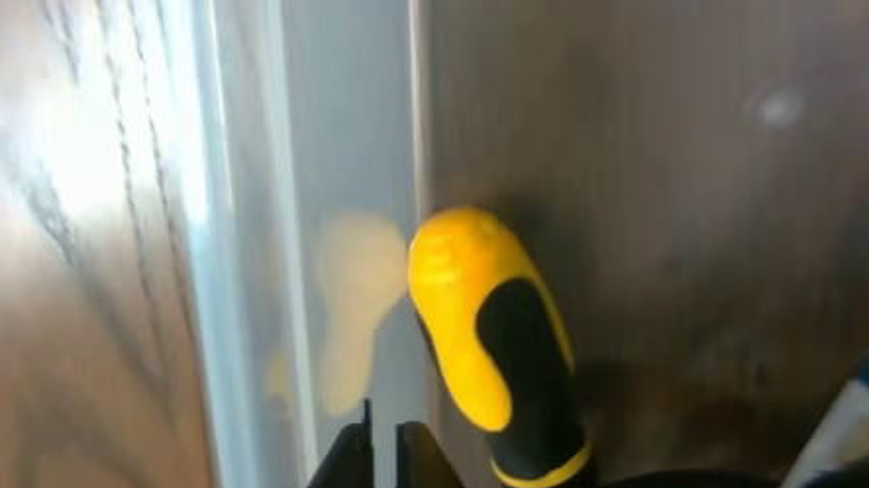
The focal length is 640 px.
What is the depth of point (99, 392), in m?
0.193
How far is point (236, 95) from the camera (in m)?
0.162
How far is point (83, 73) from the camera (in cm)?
16.7
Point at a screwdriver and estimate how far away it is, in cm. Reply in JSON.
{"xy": [491, 322], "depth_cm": 13.4}
